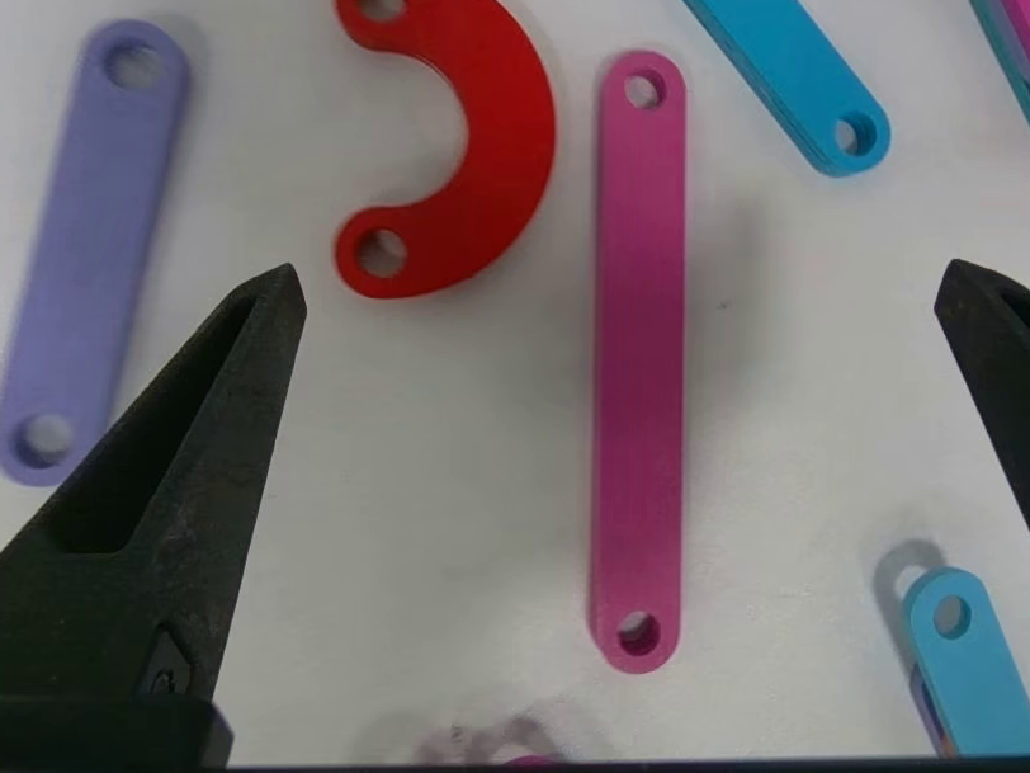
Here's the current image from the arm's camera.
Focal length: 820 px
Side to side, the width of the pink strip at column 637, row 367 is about 1.9 cm.
